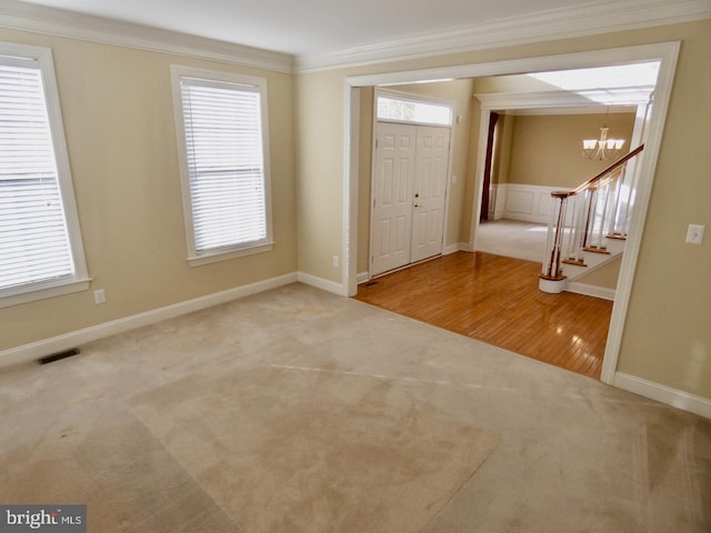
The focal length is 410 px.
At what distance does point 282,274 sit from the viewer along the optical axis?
522 cm

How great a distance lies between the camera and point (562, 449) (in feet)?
7.95

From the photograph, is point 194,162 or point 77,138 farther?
point 194,162

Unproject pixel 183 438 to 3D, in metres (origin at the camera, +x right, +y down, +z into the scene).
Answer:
(-1.04, 1.04, 2.46)

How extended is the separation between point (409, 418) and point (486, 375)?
85cm

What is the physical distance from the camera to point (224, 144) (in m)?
4.26

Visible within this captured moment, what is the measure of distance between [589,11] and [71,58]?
3.78m

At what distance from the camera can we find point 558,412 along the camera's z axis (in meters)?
2.77

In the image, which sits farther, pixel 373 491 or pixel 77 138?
pixel 77 138

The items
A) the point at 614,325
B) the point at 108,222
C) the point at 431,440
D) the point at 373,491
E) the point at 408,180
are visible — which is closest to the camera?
the point at 373,491

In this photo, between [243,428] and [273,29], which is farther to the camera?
[273,29]

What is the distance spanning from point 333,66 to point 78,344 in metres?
3.67

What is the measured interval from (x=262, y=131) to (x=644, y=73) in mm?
5009

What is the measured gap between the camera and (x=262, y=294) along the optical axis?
16.0ft

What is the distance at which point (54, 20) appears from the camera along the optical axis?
302cm

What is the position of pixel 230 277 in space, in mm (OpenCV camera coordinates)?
(-1424, 120, 4645)

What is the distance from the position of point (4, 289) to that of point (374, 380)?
115 inches

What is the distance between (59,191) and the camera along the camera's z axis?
10.7 feet

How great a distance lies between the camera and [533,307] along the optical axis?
4.61 metres

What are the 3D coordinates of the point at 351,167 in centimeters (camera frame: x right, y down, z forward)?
(-4, -110, 452)

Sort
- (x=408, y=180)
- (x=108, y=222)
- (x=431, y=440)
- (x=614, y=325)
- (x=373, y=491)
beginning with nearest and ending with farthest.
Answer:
(x=373, y=491)
(x=431, y=440)
(x=614, y=325)
(x=108, y=222)
(x=408, y=180)

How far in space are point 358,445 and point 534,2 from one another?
3050mm

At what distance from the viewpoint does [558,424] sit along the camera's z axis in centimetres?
264
